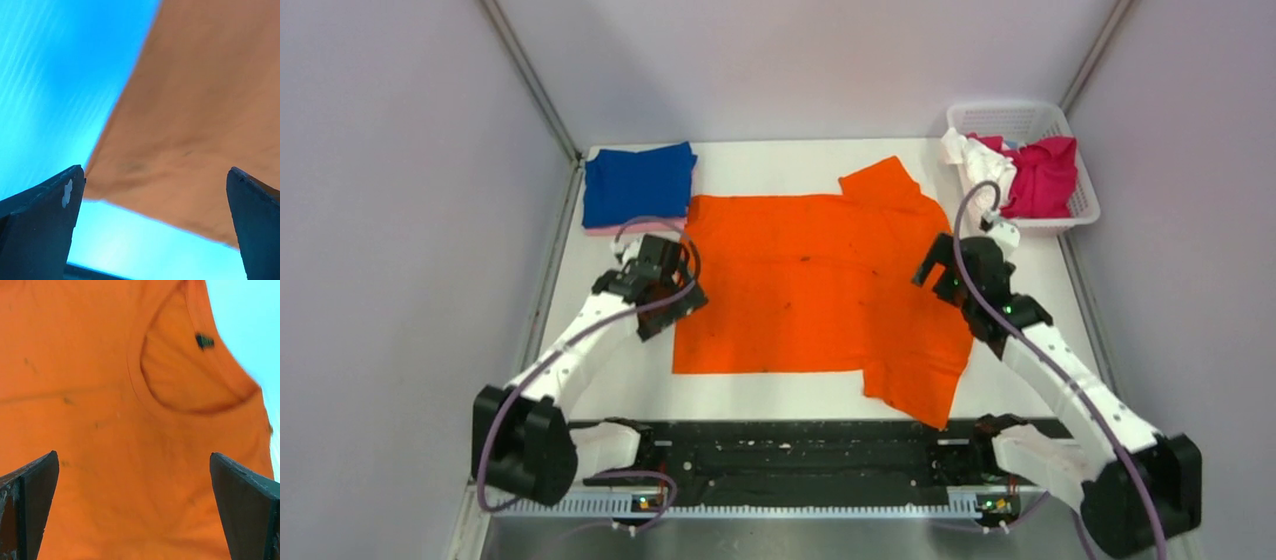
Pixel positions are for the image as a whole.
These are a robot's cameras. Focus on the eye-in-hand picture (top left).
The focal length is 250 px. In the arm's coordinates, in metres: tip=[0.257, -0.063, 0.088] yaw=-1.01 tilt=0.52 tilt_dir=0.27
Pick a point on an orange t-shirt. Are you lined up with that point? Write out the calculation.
Orange t-shirt: pixel (263, 105)
Where the gripper would land: (139, 130)
Error right in the picture ≈ 0.112 m
Error up in the picture ≈ 0.020 m
Picture right, in the arm's axes = (cos(yaw), sin(yaw)) = (cos(-1.01), sin(-1.01)) = (0.532, -0.847)
Picture up, in the arm's axes = (-sin(yaw), cos(yaw)) = (0.847, 0.532)
Move = error right · picture right + error up · picture up = 0.112 · (0.532, -0.847) + 0.020 · (0.847, 0.532) = (0.077, -0.084) m
Goal = tip + move = (0.257, -0.063) + (0.077, -0.084) = (0.334, -0.147) m
Distance to move = √(0.077² + (-0.084)²) = 0.114 m
Lined up (within 0.02 m)? 0.114 ≥ 0.02, so no
